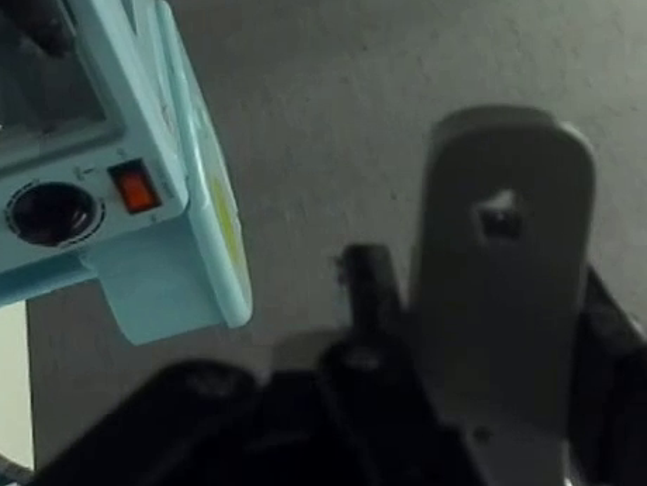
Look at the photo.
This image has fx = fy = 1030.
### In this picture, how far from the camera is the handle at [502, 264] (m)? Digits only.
0.143

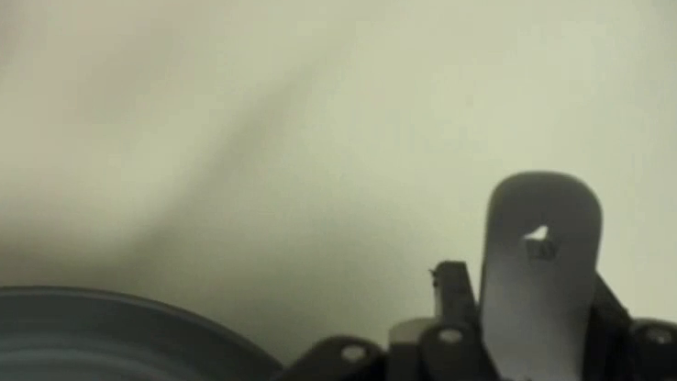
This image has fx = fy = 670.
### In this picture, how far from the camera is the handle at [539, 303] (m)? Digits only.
0.145

